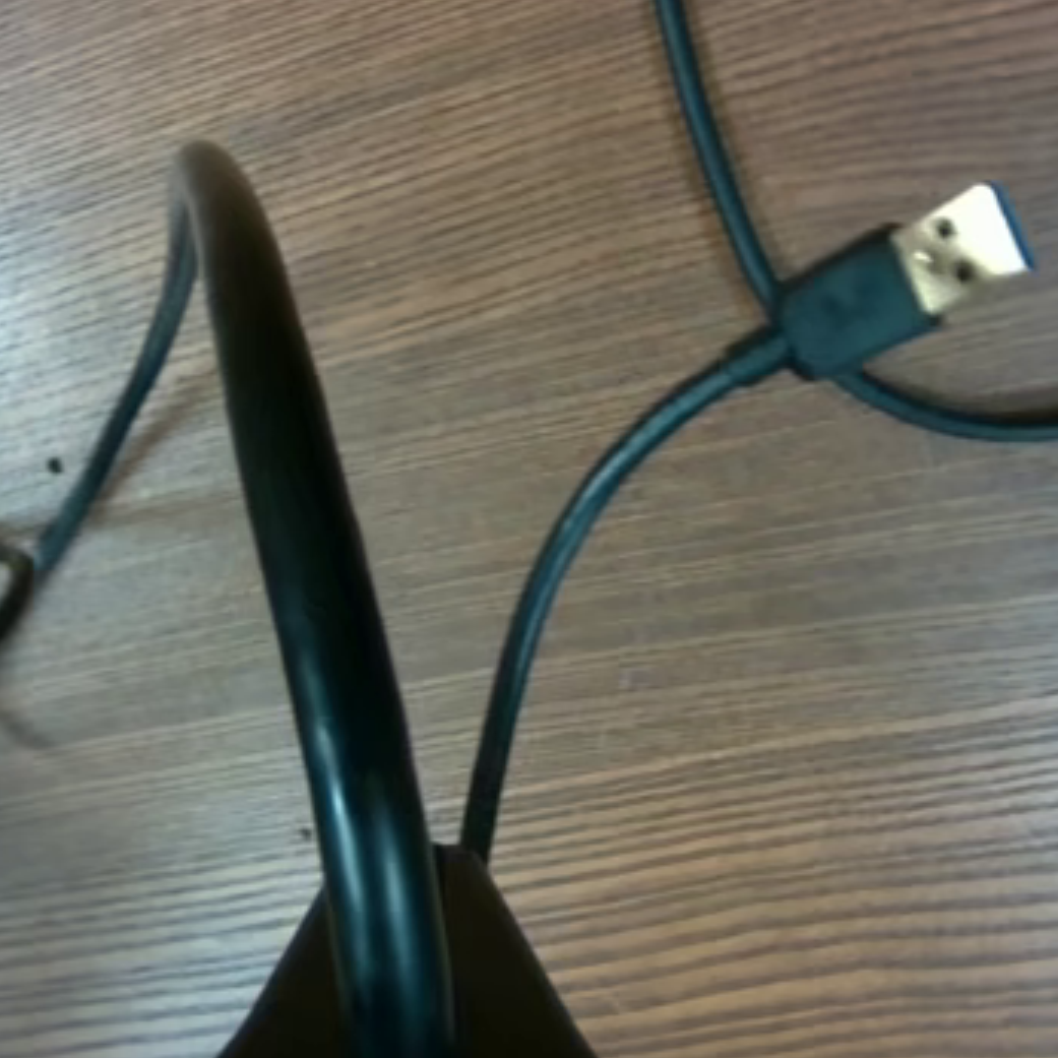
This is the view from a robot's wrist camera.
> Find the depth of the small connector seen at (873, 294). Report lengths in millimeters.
About 212 millimeters.
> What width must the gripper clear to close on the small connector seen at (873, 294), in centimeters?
2.4 centimeters wide.
